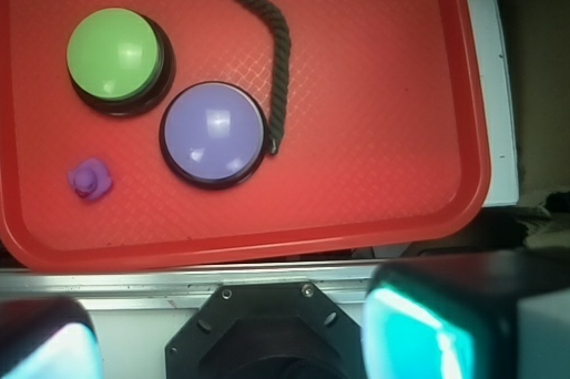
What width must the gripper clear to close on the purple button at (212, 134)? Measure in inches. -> 3.1
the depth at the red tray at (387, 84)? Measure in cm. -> 31.1
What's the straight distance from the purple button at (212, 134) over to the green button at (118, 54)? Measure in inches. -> 3.7
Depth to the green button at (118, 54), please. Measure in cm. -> 27.3
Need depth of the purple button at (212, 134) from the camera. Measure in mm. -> 274
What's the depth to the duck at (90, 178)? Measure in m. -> 0.283
